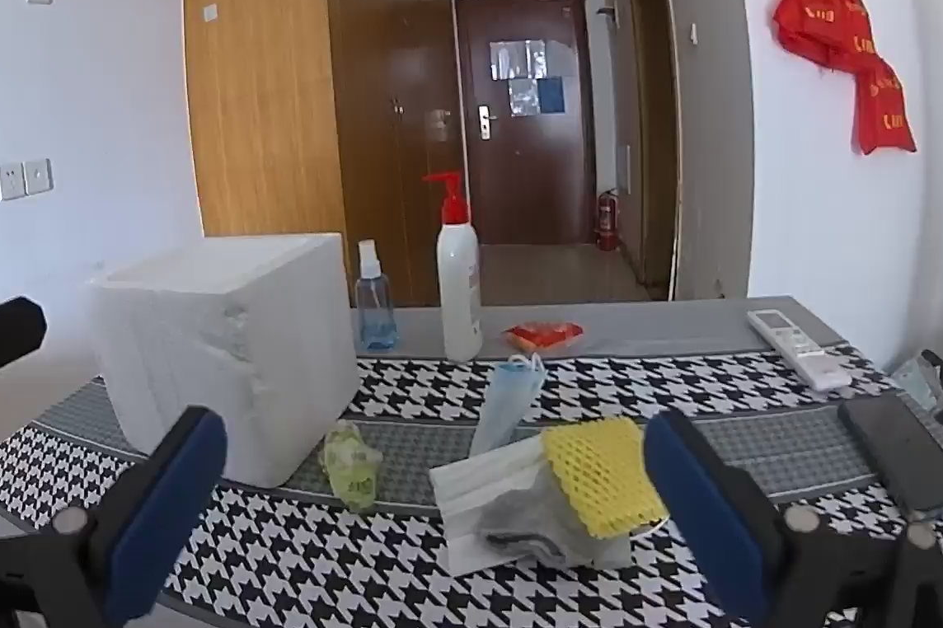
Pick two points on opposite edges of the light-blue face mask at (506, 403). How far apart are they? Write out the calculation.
Real size ≈ 7.4 cm
Endpoints: (486, 452), (526, 356)
Size in pixels = √((526 - 486)² + (452 - 356)²) = 104 px
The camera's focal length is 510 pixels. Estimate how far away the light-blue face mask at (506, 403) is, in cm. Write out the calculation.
Distance from the camera = focal length × real size / size in pixels = 510 × 7.4 / 104 = 36.3 cm
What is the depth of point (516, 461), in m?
0.329
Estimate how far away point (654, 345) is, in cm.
52.3
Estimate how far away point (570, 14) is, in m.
3.468
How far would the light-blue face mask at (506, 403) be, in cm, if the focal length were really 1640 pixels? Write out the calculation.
Distance from the camera = focal length × real size / size in pixels = 1640 × 7.4 / 104 = 116.7 cm
